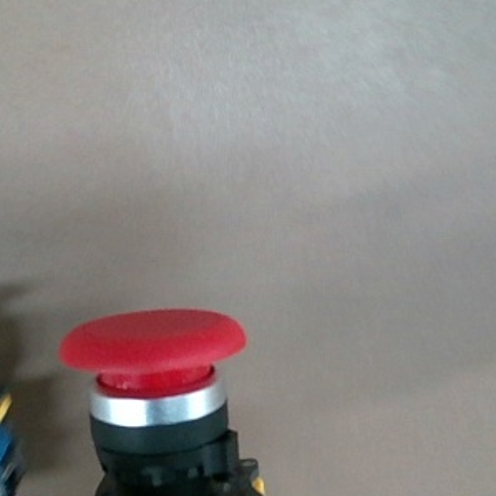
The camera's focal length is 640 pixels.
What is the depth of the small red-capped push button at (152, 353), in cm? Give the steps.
Real span ≈ 3.7 cm
Endpoints: (60, 353), (233, 353)
Span in the image = 233 − 60 = 173 px
Depth = focal length × real span / span in the image = 640 × 3.7 / 173 = 13.7 cm
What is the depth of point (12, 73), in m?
0.217
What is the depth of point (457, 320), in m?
0.247
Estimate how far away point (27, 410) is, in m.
0.246
